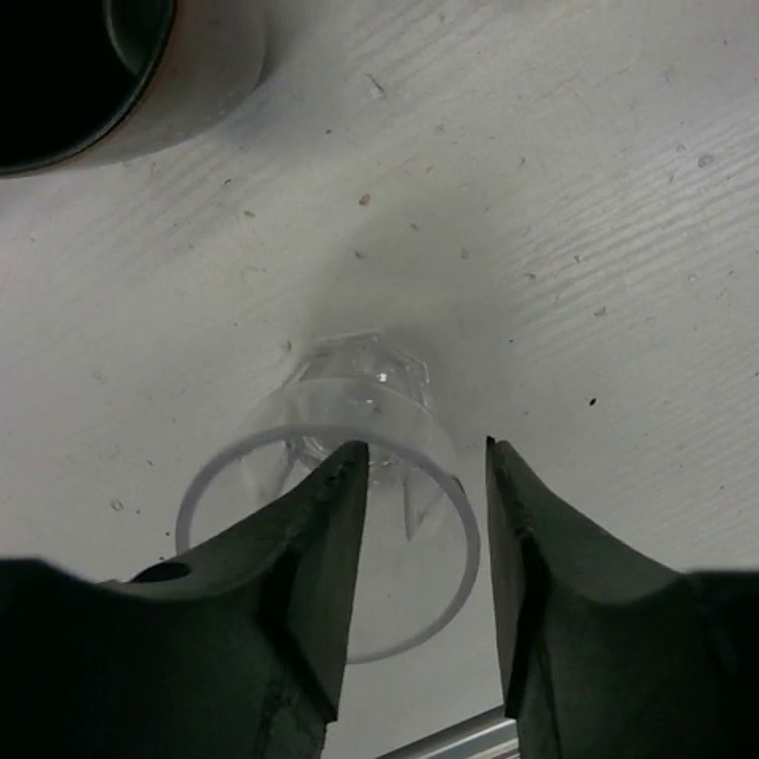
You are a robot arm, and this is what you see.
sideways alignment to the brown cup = Left: 2.9 inches.
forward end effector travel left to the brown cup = 1.4 inches.
